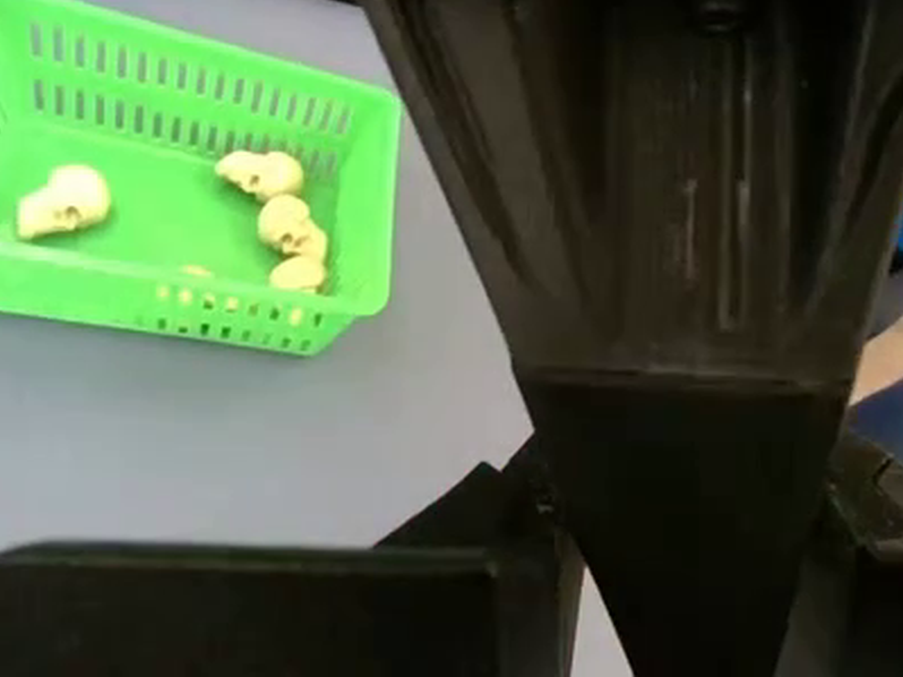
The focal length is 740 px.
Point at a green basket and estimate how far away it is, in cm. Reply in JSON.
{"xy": [127, 182], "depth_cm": 29.4}
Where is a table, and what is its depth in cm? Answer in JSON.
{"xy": [351, 451], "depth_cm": 27.5}
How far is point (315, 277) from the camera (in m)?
0.288
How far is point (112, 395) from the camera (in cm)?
24.8
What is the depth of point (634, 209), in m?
0.058
